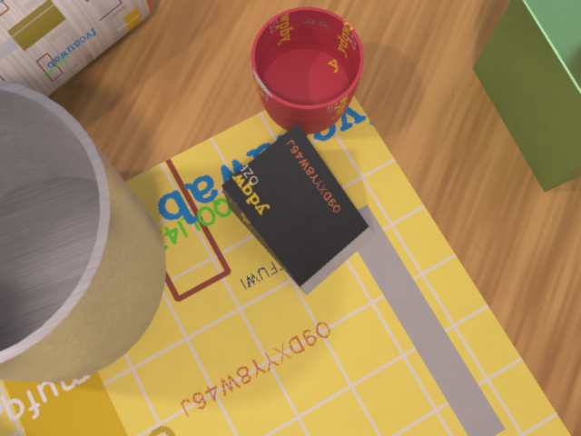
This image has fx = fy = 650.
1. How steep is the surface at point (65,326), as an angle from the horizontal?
approximately 90°
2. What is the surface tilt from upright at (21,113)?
approximately 0°
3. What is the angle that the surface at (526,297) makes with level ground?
approximately 0°
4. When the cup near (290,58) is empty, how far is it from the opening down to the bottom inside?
approximately 3 centimetres
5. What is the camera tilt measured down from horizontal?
approximately 75°
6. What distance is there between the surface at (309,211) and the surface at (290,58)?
approximately 8 centimetres
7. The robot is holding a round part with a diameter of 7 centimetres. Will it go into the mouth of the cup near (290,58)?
no
